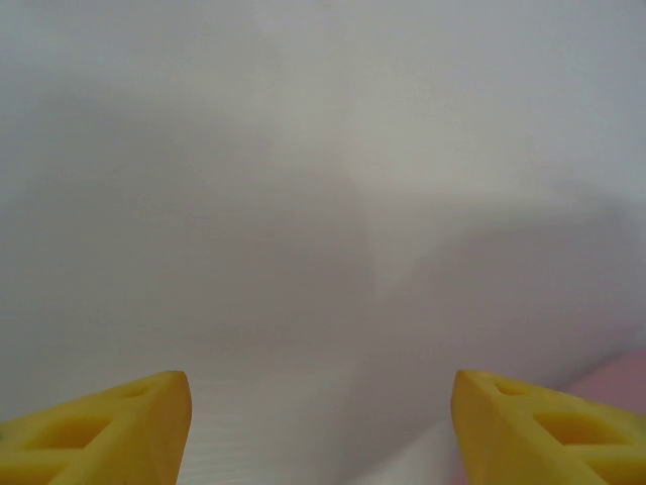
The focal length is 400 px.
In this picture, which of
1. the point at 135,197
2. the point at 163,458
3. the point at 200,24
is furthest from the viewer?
the point at 200,24

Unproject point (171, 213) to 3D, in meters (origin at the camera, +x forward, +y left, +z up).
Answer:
(0.137, 0.051, 0.010)

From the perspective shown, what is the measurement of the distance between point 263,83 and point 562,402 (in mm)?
151

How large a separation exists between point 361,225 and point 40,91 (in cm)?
12.6

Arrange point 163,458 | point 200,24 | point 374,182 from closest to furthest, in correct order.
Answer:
point 163,458 → point 200,24 → point 374,182

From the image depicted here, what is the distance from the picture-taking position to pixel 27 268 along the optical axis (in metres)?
0.114

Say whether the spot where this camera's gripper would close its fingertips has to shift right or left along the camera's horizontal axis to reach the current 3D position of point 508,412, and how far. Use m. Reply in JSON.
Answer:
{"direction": "right", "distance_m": 0.032}

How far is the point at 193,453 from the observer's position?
125 mm

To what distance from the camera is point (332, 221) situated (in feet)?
0.554

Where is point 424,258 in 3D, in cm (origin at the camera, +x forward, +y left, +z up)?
(19.0, -5.1, -0.7)

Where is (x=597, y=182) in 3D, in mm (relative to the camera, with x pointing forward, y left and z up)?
(288, -204, 44)

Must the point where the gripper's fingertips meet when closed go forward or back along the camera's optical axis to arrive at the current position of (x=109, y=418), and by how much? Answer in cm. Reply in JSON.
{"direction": "back", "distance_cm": 2.3}

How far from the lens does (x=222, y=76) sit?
15.8cm

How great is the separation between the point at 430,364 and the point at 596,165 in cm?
22.4

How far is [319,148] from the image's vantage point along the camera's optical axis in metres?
0.174

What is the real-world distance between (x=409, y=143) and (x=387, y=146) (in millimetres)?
15

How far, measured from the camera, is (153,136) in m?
0.140

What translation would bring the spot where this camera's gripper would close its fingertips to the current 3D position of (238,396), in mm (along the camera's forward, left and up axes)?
(42, 29, -18)

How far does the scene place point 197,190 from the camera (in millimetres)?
143

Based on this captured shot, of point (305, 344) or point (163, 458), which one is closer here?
point (163, 458)

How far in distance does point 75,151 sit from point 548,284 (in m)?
0.247

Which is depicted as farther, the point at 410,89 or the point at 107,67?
the point at 410,89

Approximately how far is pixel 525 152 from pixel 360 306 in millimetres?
165

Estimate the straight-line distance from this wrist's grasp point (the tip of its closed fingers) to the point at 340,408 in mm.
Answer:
67

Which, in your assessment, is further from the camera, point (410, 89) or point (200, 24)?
point (410, 89)

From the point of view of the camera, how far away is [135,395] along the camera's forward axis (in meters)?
0.079

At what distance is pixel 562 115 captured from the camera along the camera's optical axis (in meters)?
0.284
